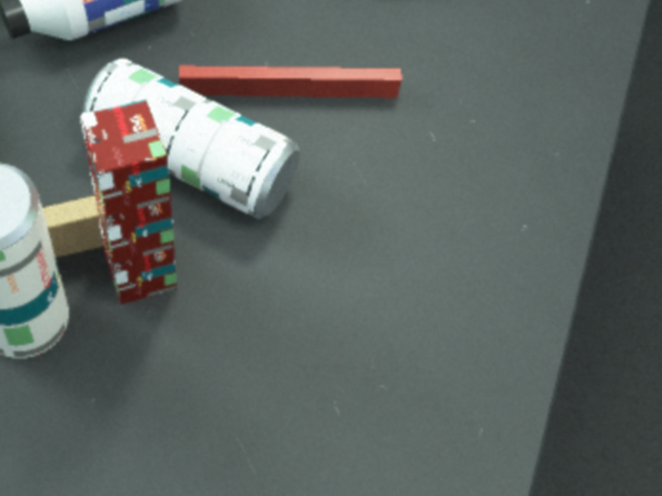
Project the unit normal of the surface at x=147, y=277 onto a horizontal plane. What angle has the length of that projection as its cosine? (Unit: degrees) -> 0
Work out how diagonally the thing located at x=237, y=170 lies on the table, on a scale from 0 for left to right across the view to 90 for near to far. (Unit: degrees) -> 28
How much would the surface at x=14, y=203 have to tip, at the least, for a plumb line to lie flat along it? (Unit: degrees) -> 90
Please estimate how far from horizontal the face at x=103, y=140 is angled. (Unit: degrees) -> 0
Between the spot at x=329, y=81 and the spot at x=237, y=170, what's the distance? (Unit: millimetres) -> 114
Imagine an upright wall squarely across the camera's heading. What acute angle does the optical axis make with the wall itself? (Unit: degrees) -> 30
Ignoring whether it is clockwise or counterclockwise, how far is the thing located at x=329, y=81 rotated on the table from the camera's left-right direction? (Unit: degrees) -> 2
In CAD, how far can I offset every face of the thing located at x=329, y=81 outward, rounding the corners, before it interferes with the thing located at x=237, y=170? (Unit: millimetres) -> 16
